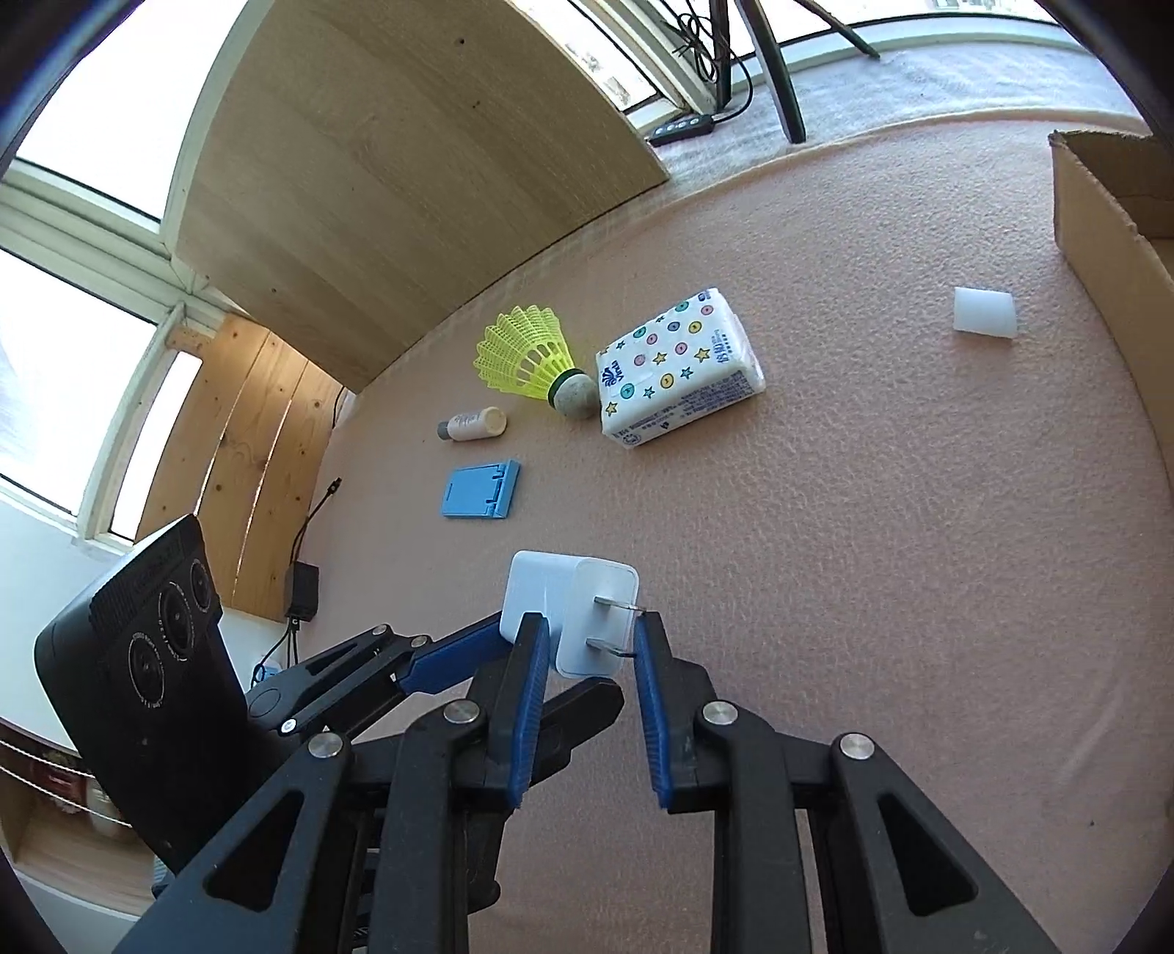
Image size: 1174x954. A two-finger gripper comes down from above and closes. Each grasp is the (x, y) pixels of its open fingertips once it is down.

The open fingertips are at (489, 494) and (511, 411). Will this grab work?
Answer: No

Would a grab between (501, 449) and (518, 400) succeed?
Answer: No

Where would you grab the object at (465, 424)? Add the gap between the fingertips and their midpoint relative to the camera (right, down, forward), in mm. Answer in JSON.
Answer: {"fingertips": [[467, 460], [480, 405]], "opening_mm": 46, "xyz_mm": [-86, -58, 327]}

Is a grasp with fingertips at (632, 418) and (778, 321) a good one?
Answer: No

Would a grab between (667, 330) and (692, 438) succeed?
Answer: Yes

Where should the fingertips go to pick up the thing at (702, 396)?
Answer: [[670, 451], [732, 301]]

